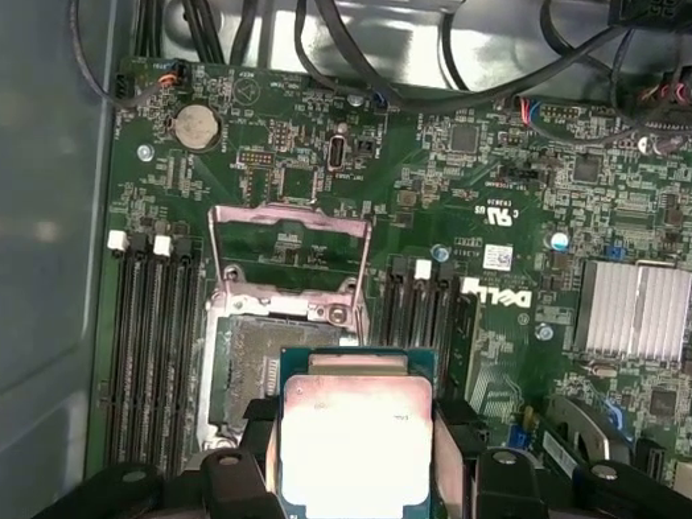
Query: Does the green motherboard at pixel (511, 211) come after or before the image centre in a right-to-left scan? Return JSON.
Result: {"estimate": "before"}
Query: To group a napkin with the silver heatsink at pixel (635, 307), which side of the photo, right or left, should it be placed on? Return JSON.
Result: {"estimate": "right"}
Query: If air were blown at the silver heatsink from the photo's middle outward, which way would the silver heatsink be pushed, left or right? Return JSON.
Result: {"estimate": "right"}
